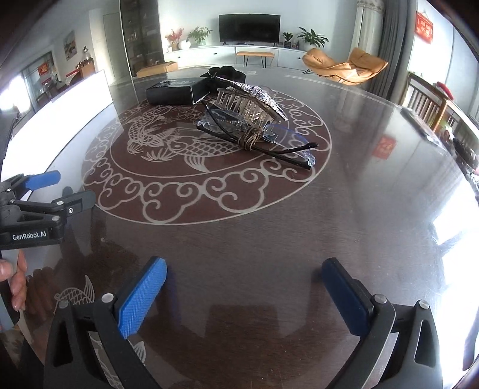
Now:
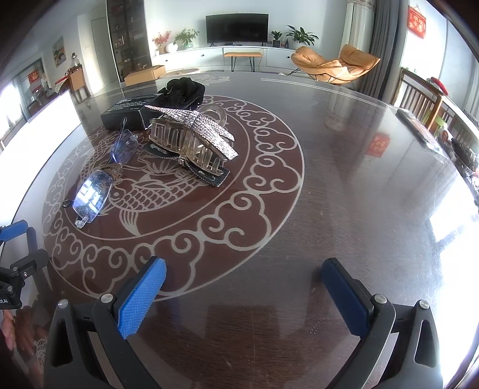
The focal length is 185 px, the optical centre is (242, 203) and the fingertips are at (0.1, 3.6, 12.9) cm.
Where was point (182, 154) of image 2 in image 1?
[241, 119]
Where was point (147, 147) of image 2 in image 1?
[209, 112]
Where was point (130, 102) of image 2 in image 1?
[177, 81]
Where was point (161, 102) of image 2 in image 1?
[208, 83]
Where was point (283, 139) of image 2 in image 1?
[312, 119]
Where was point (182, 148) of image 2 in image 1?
[242, 114]
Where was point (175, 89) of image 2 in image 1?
[219, 74]
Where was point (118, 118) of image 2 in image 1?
[165, 94]
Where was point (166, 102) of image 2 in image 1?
[212, 83]
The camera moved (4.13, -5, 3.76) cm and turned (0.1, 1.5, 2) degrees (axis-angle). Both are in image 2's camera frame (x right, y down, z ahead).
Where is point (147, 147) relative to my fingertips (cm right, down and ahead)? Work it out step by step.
Same point in image 1: (209, 112)
Lens distortion: too large to triangulate
Depth ≈ 14.3 cm
Right of the camera ≈ -8.4 cm
Down from the camera ≈ -5.0 cm
Offset = (right, down, depth) - fingertips = (-8.4, -5.0, 14.3) - (0.1, 3.6, 12.9) = (-8.5, -8.6, 1.4) cm
Is that point where the fingertips would close? no
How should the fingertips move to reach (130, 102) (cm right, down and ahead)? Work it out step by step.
Same point in image 1: (177, 81)
Lens distortion: too large to triangulate
Depth ≈ 20.5 cm
Right of the camera ≈ -16.5 cm
Down from the camera ≈ -14.9 cm
Offset = (right, down, depth) - fingertips = (-16.5, -14.9, 20.5) - (0.1, 3.6, 12.9) = (-16.6, -18.5, 7.6) cm
Is that point where the fingertips would close? no
